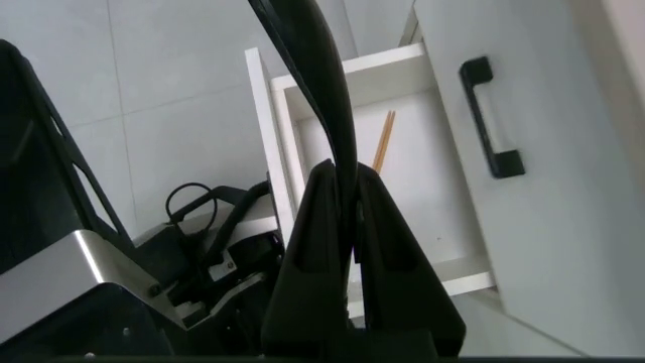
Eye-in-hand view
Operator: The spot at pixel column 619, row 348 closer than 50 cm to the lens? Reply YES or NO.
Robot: YES
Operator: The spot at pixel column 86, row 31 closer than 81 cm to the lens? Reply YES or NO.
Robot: NO
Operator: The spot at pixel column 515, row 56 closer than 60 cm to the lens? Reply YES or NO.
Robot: YES
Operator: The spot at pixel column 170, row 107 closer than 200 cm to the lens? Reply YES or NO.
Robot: YES
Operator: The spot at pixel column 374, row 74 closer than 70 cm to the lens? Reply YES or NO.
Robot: YES
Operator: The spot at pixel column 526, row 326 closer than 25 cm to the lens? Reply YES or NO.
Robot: NO
